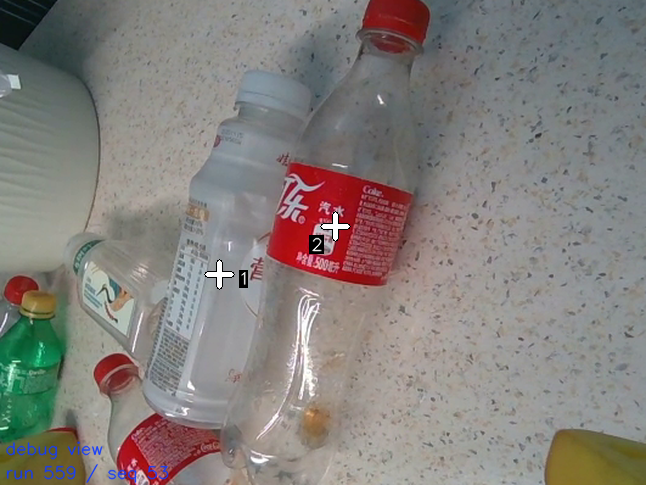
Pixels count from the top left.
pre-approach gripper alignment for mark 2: right by 11 mm, then up by 1 mm
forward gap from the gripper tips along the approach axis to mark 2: 127 mm
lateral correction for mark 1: left
